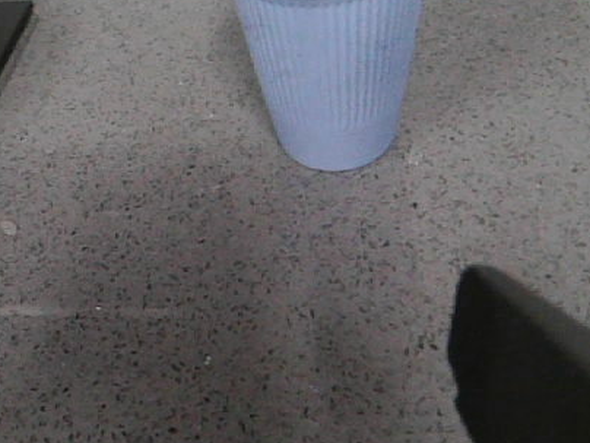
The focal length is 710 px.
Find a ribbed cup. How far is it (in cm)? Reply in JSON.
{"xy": [327, 28], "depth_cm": 25.3}
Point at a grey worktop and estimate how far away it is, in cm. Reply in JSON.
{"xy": [174, 277], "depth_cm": 30.1}
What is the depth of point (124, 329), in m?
0.287
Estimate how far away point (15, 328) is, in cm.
29.7
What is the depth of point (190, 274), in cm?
30.0
